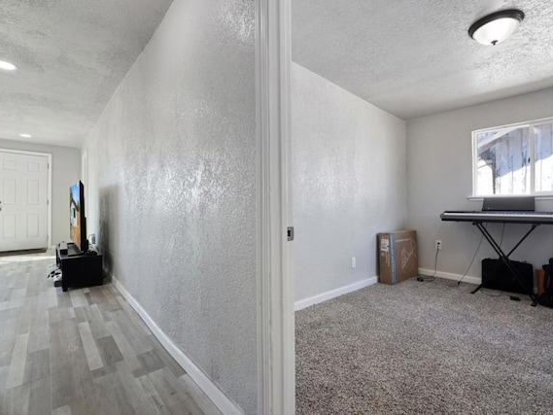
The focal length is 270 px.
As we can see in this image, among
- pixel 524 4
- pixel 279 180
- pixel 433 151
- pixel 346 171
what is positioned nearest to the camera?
pixel 279 180

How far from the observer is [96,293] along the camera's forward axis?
122 inches

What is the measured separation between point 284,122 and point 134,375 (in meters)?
1.65

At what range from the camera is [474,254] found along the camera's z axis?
341cm

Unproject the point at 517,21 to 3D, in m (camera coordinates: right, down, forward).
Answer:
(1.71, -1.32, 1.86)

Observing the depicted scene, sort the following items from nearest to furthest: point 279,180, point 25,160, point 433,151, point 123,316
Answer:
point 279,180 → point 123,316 → point 433,151 → point 25,160

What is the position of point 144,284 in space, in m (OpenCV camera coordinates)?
(-1.11, 0.65, 2.32)

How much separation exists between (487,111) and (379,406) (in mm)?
3696

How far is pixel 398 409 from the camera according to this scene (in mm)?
1304

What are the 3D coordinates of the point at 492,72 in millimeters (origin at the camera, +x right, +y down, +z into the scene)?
(2149, -1343, 2608)

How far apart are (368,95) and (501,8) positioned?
1526 mm

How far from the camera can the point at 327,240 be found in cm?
291

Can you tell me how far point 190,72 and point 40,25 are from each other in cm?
153

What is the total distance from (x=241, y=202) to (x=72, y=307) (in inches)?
98.5

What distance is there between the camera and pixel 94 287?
3.34 metres

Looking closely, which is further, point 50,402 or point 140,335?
point 140,335

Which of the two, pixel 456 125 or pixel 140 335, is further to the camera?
pixel 456 125

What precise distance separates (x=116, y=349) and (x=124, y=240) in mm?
1258

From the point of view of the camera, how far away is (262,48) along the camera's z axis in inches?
42.7

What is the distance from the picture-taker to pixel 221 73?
1.37 m

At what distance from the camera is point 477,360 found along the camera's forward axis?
1710 mm

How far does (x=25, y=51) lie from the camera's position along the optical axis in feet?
8.26

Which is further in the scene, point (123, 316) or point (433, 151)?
point (433, 151)
